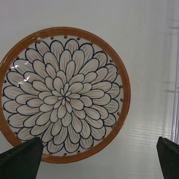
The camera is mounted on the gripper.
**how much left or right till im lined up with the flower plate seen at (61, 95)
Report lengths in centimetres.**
left: 6.6 cm

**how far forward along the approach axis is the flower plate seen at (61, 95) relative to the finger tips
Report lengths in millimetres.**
roughly 146 mm

